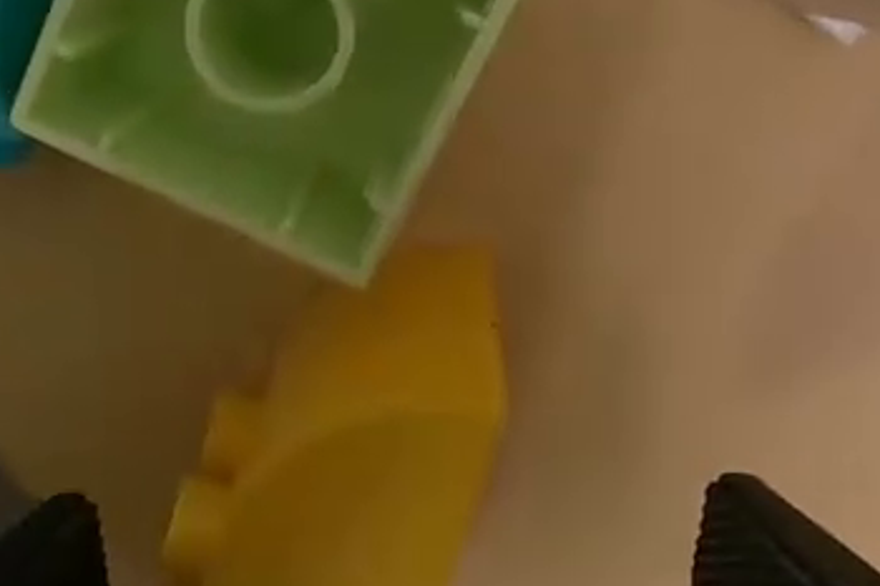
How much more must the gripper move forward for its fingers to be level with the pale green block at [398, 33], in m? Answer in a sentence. Along the tool axis, the pale green block at [398, 33] sits beyond the tool tip by 0.011 m.
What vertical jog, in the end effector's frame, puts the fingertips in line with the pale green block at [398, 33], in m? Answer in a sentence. The up/down move of the end effector in its own frame that lines it up with the pale green block at [398, 33] is 0.047 m up.
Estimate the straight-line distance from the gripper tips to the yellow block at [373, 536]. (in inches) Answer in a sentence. From the fingertips, the distance to the yellow block at [373, 536] comes to 0.6 in.
